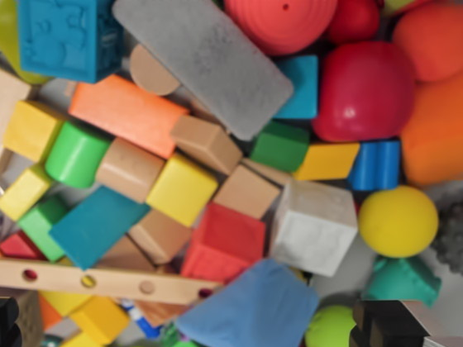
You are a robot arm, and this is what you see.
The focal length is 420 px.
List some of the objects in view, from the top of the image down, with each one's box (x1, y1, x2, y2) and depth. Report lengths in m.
1. gray eraser block: [113, 0, 294, 140]; 0.284 m
2. blue textured cube: [17, 0, 124, 83]; 0.282 m
3. red plastic apple: [313, 41, 414, 141]; 0.304 m
4. blue textured cube: [274, 55, 318, 119]; 0.313 m
5. orange rectangular block: [69, 75, 189, 159]; 0.348 m
6. green cylinder block: [45, 122, 111, 188]; 0.344 m
7. blue textured cube: [348, 140, 401, 191]; 0.352 m
8. white cube: [270, 179, 358, 277]; 0.329 m
9. yellow ball: [359, 186, 438, 258]; 0.343 m
10. blue textured cube: [50, 187, 150, 269]; 0.355 m
11. teal rectangular block: [18, 196, 69, 262]; 0.350 m
12. red cube: [181, 202, 265, 282]; 0.344 m

